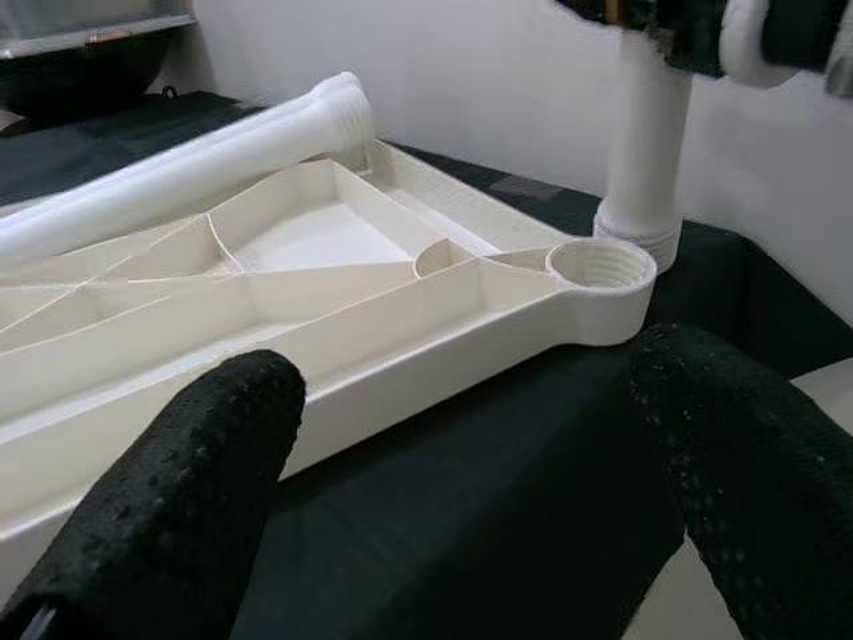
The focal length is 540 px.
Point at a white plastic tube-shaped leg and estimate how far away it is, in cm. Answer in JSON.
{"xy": [637, 212], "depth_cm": 37.2}
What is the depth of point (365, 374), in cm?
25.6
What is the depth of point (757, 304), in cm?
45.3
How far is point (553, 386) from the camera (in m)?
0.300
